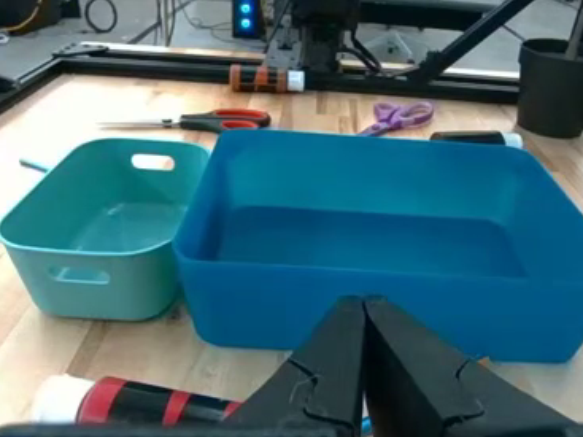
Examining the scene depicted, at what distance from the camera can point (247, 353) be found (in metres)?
0.304

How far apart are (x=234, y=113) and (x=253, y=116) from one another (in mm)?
23

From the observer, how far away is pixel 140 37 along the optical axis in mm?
4201

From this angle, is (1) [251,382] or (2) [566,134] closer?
(1) [251,382]

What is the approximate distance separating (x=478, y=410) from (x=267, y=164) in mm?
381

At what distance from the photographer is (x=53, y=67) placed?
28.36 inches

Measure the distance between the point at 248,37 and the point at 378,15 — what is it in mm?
3528

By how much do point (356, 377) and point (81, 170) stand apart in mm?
368

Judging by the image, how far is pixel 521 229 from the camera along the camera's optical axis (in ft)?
1.321

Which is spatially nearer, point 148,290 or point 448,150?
point 148,290

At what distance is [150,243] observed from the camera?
0.390m

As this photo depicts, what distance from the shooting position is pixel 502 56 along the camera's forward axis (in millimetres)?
3884

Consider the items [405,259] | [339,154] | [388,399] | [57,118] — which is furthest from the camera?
[57,118]

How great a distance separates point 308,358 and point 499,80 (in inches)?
31.00

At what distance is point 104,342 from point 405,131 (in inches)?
17.21

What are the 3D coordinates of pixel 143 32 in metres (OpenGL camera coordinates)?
(-1.216, 1.533, -4.308)

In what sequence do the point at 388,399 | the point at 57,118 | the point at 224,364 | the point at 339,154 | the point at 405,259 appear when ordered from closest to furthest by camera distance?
the point at 388,399 < the point at 224,364 < the point at 405,259 < the point at 339,154 < the point at 57,118

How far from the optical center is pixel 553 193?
14.20 inches

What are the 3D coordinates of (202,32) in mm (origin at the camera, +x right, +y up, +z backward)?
(-758, 1589, -4449)

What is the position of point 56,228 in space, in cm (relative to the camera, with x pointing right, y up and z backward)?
(-16.1, -0.7, -35.9)

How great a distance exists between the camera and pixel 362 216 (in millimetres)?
442

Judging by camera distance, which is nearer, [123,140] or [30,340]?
[30,340]

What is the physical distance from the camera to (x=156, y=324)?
1.053 feet
